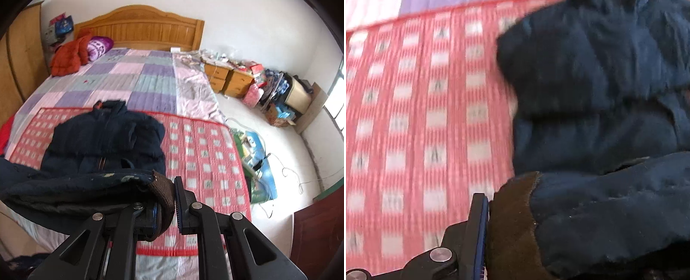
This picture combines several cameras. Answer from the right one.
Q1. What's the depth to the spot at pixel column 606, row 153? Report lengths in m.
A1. Its depth is about 0.326 m.

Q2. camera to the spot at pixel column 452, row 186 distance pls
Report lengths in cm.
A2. 33.6 cm or so.

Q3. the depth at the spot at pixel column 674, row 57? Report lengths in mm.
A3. Its depth is about 363 mm.

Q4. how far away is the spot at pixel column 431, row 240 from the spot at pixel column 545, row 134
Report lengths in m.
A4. About 0.230 m, straight-line.

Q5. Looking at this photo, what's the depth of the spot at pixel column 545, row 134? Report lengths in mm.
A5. Its depth is about 346 mm.

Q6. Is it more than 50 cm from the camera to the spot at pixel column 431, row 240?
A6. no

